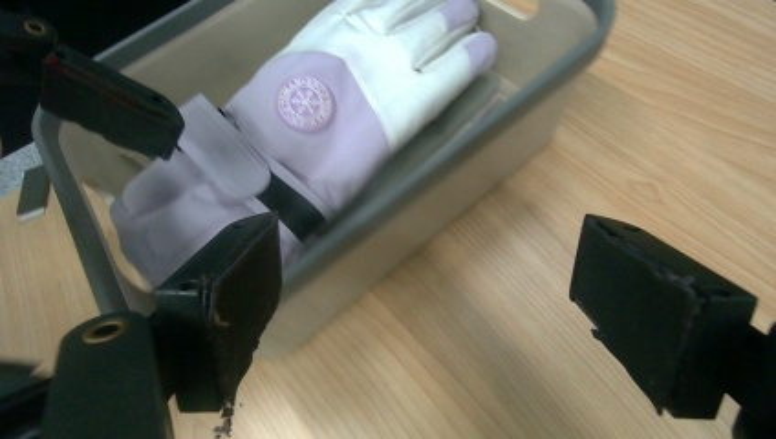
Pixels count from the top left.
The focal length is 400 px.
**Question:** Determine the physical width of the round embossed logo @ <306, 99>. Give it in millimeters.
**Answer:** My estimate is 29 millimeters.

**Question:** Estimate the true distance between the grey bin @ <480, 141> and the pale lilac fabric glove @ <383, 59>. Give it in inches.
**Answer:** Somewhere around 3 inches.

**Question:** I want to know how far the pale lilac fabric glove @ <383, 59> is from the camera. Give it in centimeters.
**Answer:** The pale lilac fabric glove @ <383, 59> sits about 21 centimeters away.

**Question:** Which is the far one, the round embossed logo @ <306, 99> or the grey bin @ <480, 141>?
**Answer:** The round embossed logo is more distant.

